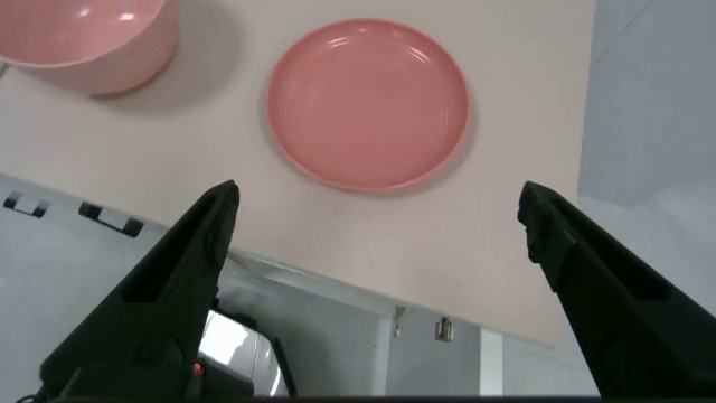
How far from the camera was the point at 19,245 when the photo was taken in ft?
3.521

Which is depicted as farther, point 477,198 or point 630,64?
point 630,64

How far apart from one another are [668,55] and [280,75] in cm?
72.8

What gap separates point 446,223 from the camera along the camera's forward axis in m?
0.291

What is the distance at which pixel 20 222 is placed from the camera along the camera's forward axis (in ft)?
3.568

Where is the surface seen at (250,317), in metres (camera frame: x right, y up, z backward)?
(-0.287, -0.309, -1.002)

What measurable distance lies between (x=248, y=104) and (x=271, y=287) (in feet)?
2.538

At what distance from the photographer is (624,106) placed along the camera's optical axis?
30.84 inches

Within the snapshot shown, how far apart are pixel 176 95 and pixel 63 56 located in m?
0.104

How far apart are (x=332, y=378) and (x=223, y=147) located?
2.707ft

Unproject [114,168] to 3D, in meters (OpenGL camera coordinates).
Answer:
(-0.203, 0.030, -0.309)

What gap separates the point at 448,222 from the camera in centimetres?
29.2

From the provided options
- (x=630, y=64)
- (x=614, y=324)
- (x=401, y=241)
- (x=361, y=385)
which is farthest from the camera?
(x=361, y=385)

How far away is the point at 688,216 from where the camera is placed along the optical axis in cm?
104.4

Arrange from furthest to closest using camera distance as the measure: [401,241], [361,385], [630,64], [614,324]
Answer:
[361,385] → [630,64] → [401,241] → [614,324]

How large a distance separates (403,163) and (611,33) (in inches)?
23.56

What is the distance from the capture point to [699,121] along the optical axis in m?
0.764

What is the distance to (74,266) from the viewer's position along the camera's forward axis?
41.46 inches

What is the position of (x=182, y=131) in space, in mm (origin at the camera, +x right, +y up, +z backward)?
(-151, 64, -320)

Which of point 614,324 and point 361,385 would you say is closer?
point 614,324

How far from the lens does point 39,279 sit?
1.052m

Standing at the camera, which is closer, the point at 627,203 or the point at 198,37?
the point at 198,37

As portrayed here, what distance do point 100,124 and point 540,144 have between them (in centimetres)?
38.6
